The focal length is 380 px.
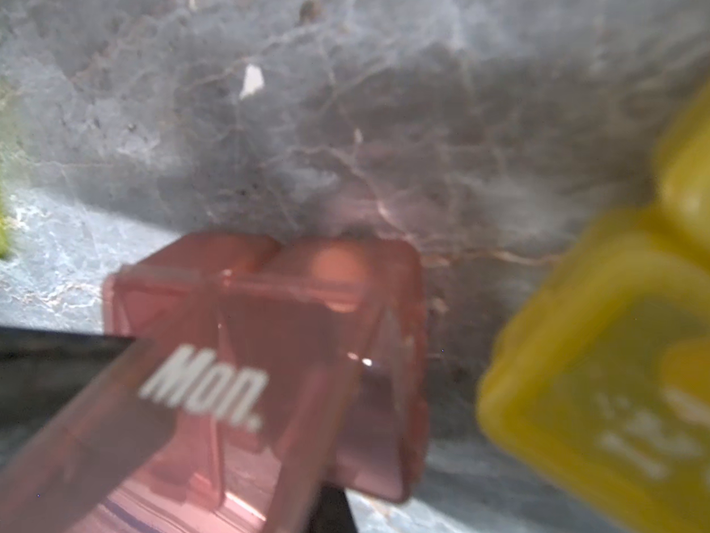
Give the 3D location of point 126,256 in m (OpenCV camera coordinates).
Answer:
(-0.065, -0.003, 0.103)

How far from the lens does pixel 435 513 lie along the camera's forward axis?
0.10 m

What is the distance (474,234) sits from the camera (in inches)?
2.61

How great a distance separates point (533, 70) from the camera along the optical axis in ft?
0.17

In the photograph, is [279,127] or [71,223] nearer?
[279,127]

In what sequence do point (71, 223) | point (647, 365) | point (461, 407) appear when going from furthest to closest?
1. point (71, 223)
2. point (461, 407)
3. point (647, 365)

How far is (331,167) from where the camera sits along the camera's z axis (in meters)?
0.07

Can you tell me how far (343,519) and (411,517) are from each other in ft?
0.14

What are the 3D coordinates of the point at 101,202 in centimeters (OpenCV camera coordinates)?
(-6.9, -1.6, 9.6)

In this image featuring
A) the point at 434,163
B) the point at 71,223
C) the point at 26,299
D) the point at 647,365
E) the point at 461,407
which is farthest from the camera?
the point at 26,299

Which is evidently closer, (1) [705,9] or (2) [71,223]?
(1) [705,9]

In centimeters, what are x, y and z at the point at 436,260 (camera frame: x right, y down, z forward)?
(1.4, -0.1, 7.1)

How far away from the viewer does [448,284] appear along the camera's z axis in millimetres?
72

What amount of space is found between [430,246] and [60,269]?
0.397ft

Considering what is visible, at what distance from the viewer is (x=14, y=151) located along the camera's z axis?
0.10 metres

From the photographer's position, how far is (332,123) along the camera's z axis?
0.07 metres

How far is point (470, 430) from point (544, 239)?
0.141 ft

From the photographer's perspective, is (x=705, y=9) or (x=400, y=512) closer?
(x=705, y=9)

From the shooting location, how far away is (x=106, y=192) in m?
0.09

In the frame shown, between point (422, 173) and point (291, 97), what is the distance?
26 millimetres

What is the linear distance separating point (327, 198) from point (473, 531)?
0.08 meters

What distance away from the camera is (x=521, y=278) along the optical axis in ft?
0.22
